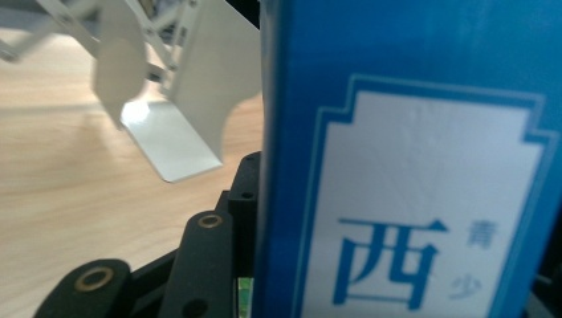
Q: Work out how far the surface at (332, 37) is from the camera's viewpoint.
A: Around 4.1 centimeters.
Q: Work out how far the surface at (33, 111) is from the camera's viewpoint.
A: Around 30.1 centimeters.
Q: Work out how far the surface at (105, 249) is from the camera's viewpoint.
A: Around 24.5 centimeters.
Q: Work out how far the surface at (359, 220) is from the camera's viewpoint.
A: Around 4.9 centimeters.
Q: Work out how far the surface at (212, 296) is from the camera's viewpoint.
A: Around 5.5 centimeters.
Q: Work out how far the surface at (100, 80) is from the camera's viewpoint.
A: Around 31.8 centimeters.
